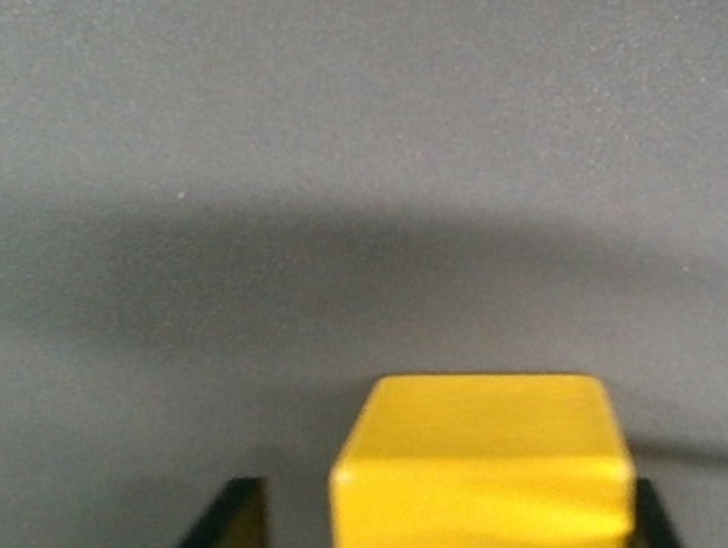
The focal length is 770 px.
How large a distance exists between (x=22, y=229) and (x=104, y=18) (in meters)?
0.050

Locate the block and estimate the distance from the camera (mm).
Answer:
(486, 535), 125 mm

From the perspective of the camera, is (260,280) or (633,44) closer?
(633,44)

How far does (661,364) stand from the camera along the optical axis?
162mm

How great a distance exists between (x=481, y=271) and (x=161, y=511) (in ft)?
0.306

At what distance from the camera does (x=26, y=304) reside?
18.4 centimetres

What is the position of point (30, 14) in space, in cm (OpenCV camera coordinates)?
(-7.1, -5.6, 17.3)

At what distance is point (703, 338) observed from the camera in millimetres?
159

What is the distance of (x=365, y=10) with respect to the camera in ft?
0.526

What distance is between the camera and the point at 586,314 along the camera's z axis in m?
0.163

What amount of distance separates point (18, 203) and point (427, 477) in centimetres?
11.3

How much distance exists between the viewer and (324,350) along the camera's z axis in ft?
0.572

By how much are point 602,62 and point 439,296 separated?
6.1 centimetres

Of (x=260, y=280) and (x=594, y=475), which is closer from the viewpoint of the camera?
(x=594, y=475)

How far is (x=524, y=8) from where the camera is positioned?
0.155 meters

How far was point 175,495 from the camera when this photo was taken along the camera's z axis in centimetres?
18.6

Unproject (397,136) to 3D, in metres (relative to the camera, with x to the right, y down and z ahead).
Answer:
(0.007, -0.029, 0.164)

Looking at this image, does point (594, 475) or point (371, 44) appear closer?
point (594, 475)
